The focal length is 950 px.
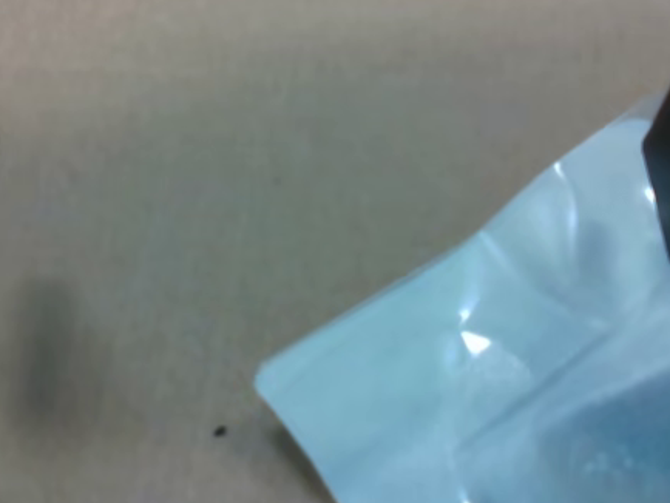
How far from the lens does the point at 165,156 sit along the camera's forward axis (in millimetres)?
147

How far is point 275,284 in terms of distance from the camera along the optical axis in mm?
132

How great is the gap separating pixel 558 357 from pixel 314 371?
30 millimetres

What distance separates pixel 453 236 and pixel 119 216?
49 mm

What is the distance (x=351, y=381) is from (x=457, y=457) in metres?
0.016

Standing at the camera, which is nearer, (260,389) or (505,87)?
(260,389)

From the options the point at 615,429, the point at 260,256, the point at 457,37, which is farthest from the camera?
the point at 457,37

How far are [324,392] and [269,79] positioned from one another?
0.061 m

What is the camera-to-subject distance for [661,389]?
0.116m

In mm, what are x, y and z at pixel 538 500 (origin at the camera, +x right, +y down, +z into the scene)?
(23, 28, 109)

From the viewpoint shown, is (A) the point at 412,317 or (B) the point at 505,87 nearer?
(A) the point at 412,317

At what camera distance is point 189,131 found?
5.90 inches

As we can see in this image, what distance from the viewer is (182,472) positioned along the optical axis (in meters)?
0.115

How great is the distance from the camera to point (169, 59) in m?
0.160

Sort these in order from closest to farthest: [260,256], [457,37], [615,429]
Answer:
[615,429], [260,256], [457,37]

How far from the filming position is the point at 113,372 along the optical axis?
0.406ft

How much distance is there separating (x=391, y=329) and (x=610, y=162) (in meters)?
0.042

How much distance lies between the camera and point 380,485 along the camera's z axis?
110 millimetres

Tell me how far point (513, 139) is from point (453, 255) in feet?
0.083

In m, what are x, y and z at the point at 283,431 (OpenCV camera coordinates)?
(-0.006, 0.022, 0.118)

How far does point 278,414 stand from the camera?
0.116 metres

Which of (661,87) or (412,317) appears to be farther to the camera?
(661,87)

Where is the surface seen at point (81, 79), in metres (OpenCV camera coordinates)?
(-0.042, -0.029, 0.158)
